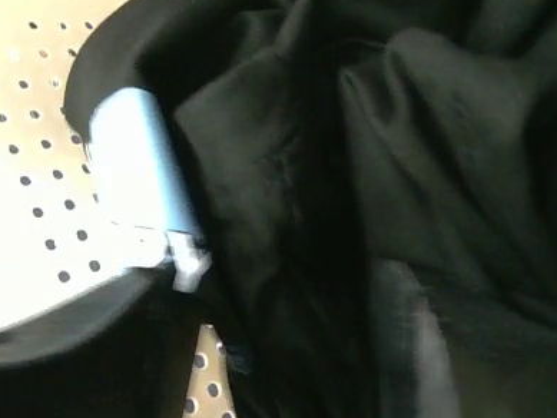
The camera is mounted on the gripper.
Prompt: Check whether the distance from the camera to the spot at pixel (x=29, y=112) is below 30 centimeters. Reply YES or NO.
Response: YES

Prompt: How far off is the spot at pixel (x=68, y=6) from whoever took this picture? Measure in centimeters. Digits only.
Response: 19.6

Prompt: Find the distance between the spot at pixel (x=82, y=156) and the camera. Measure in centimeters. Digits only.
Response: 18.3

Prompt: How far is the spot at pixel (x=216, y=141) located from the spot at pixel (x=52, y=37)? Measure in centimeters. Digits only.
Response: 10.4

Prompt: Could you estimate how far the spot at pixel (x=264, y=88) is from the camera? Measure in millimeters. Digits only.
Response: 116

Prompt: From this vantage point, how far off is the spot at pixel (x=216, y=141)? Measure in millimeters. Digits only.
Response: 118

